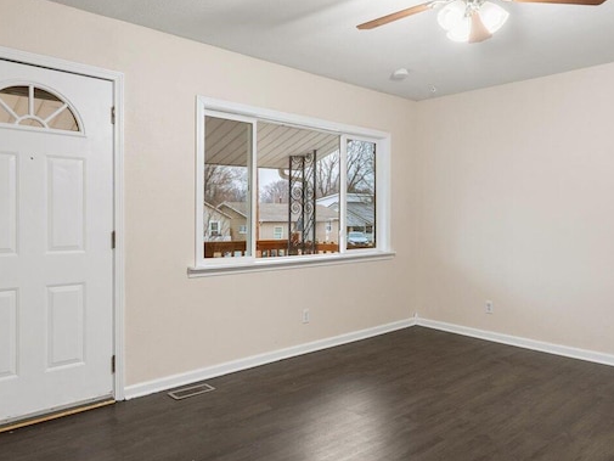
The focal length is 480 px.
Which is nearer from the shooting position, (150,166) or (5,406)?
(5,406)

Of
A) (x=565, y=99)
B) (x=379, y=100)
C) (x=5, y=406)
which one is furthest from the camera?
(x=379, y=100)

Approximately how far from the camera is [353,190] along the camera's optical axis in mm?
4987

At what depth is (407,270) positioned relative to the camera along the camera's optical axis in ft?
17.6

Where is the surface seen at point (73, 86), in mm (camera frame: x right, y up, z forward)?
(-1433, 881, 3014)

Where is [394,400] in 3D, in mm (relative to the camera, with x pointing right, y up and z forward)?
(586, -1137, 3202)

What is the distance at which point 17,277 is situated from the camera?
9.21 ft

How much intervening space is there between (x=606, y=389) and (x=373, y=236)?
8.32 ft

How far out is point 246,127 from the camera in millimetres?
4014

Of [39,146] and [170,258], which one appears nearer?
[39,146]

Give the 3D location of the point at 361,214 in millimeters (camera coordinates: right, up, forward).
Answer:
(579, 166, 5083)

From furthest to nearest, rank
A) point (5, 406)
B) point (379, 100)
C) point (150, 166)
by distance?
point (379, 100) > point (150, 166) > point (5, 406)

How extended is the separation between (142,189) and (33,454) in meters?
1.68

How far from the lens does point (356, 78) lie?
448cm

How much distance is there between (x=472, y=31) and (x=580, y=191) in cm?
232

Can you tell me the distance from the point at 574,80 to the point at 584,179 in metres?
0.86

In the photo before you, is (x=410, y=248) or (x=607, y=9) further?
(x=410, y=248)

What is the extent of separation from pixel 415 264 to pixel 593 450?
3.06m

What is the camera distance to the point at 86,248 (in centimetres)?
307

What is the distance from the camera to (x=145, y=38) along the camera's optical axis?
3.33 meters

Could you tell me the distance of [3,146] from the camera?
107 inches

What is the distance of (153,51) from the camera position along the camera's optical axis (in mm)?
3369

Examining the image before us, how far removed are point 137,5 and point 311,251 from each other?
2.50m
